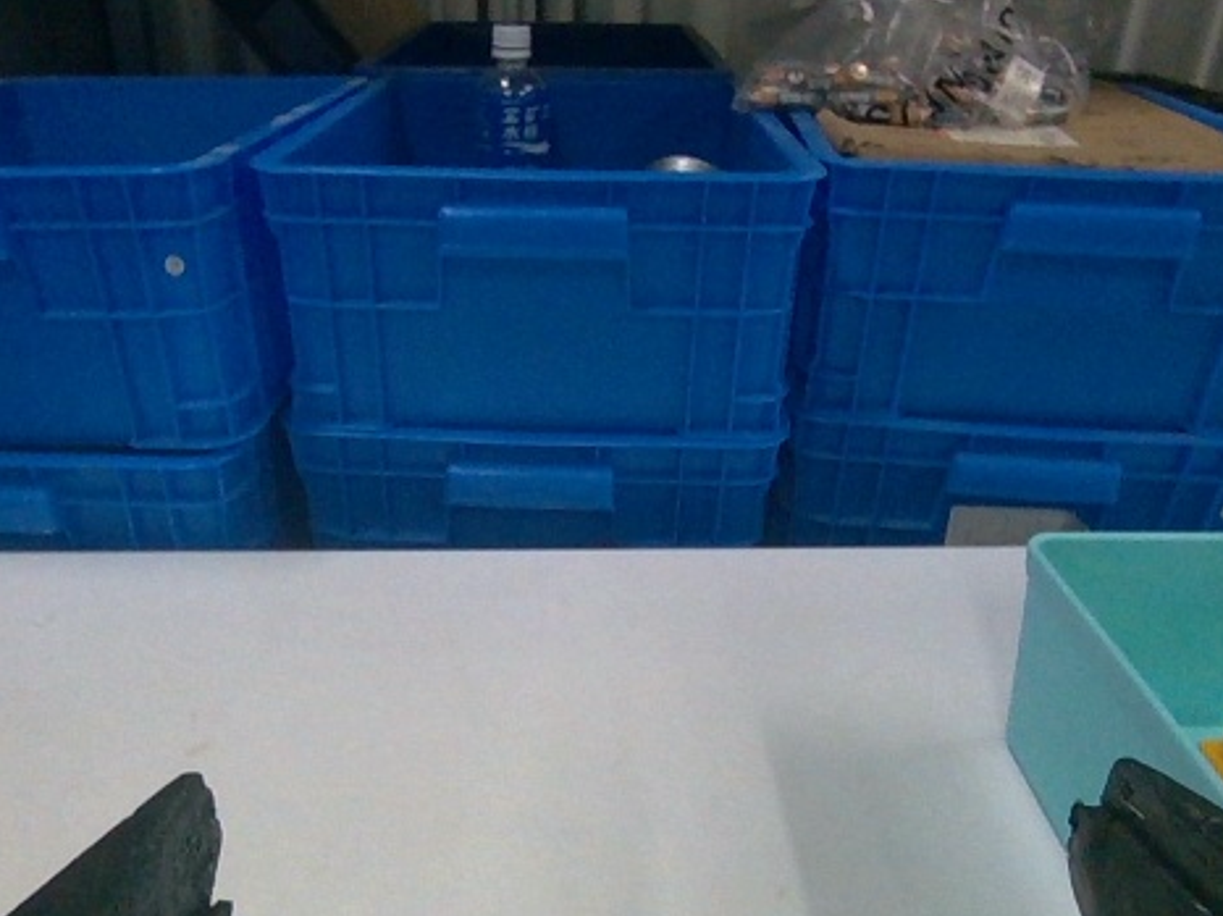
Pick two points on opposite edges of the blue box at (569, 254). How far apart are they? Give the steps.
Actual size ≈ 28.8 cm
Edge pixels: (282, 254), (796, 254)
Apparent size = 796 - 282 = 514 px
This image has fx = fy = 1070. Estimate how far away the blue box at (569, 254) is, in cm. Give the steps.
Distance from the camera = focal length × actual size / apparent size = 1070 × 28.8 / 514 = 60.0 cm
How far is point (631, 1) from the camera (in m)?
1.908
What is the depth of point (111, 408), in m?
0.596
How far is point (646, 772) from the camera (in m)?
0.464
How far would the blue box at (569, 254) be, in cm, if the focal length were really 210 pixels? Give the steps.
Distance from the camera = focal length × actual size / apparent size = 210 × 28.8 / 514 = 11.8 cm
